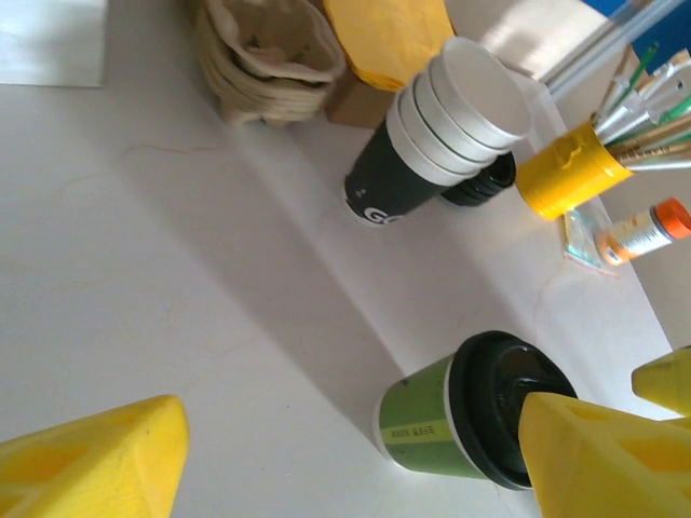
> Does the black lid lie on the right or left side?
right
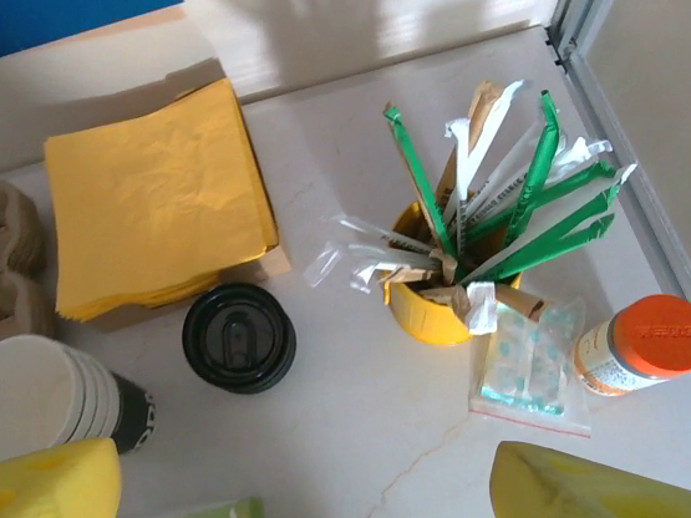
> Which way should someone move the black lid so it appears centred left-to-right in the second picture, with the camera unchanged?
right
